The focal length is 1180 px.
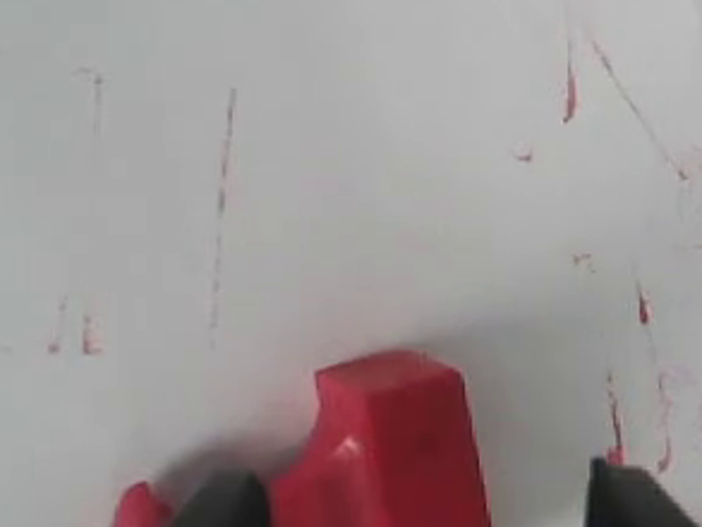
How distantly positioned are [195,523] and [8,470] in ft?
0.224

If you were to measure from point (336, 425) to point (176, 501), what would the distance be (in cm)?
2.6

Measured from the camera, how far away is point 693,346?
222 millimetres

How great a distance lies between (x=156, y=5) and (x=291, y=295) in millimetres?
47

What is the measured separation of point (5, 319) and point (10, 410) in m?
0.012

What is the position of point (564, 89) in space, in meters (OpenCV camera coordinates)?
(0.038, -0.031, 0.206)

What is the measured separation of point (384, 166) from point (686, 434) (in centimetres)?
8.2

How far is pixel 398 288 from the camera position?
0.625ft

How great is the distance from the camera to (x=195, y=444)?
0.572 feet

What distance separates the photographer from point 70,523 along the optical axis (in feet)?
0.546

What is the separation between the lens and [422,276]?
193 mm

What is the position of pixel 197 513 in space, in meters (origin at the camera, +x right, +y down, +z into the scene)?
(-0.013, 0.022, 0.105)

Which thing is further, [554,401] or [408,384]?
[554,401]

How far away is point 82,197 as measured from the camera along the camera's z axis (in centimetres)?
16.6

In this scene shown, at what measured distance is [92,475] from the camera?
16.8cm

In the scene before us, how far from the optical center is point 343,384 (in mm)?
172

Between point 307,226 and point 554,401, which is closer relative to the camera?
point 307,226

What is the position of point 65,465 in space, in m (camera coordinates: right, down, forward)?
(-0.039, 0.028, 0.166)

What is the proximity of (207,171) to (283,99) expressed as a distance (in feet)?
0.055

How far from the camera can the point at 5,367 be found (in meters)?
0.162

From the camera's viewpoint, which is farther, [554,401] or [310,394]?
[554,401]
